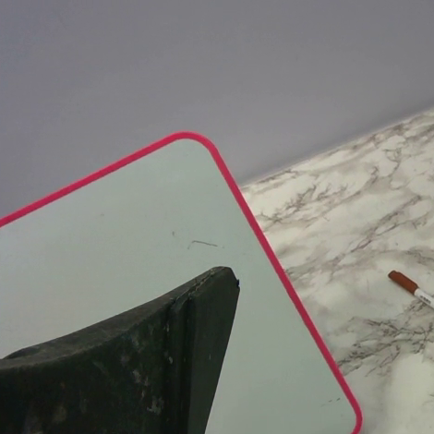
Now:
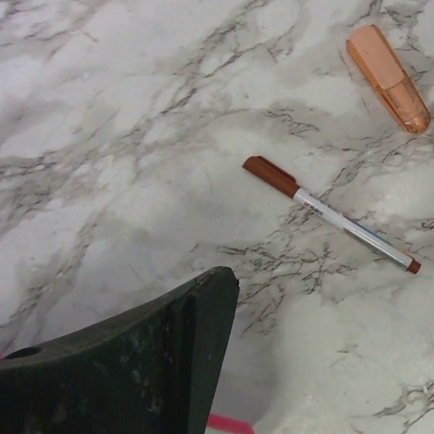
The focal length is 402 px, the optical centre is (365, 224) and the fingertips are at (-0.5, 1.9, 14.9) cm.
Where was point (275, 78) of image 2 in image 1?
[414, 236]
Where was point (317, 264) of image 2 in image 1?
[423, 335]
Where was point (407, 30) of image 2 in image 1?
out of view
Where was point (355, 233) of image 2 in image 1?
out of view
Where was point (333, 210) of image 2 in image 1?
out of view
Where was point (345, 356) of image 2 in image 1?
out of view
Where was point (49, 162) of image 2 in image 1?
[290, 272]
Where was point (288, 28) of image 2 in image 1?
[425, 213]
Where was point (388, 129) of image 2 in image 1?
out of view
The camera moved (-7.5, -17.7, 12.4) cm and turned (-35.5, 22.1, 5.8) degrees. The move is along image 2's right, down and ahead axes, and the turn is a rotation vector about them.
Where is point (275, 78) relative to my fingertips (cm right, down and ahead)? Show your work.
Same point in image 1: (414, 236)
Lens distortion: small
With the camera's turn undone = (414, 236) rotated by (35.5, -22.1, -5.8) degrees = (230, -50)
Disparity in y = -50 - 78 = -128 px
Pixels from centre = -50 - 224 = -274 px
Depth = (focal length * move down - pixels from centre * move ahead) / disparity = (402 * (-17.7) - (-274) * 12.4) / (-128) = (-7115.4 - (-3397.6)) / (-128) = -3717.8 / (-128) = 29.0 cm
Right of the camera = (x - centre x) * depth / focal length = (275 - 365) * 29.0 / 402 = -6.5 cm
Down from the camera = (y - centre y) * depth / focal length = (78 - 224) * 29.0 / 402 = -10.5 cm
From the fingertips = (right, down, depth) - fingertips = (-6.5, -10.5, 29.0) - (-0.5, 1.9, 14.9) = (-6.0, -12.4, 14.1) cm
Would closing now pinch that exact spot? no
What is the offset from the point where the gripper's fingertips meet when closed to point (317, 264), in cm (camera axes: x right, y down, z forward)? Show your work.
Same point in image 1: (423, 335)
Lens distortion: small
With the camera's turn undone = (423, 335) rotated by (35.5, -22.1, -5.8) degrees = (258, 76)
Disparity in y = 76 - 264 = -188 px
Pixels from centre = 76 - 224 = -148 px
Depth = (focal length * move down - pixels from centre * move ahead) / disparity = (402 * (-17.7) - (-148) * 12.4) / (-188) = (-7115.4 - (-1835.2)) / (-188) = -5280.2 / (-188) = 28.1 cm
Right of the camera = (x - centre x) * depth / focal length = (317 - 365) * 28.1 / 402 = -3.4 cm
Down from the camera = (y - centre y) * depth / focal length = (264 - 224) * 28.1 / 402 = 2.8 cm
From the fingertips = (right, down, depth) - fingertips = (-3.4, 2.8, 28.1) - (-0.5, 1.9, 14.9) = (-2.9, 0.9, 13.2) cm
Would closing now pinch that exact spot? no
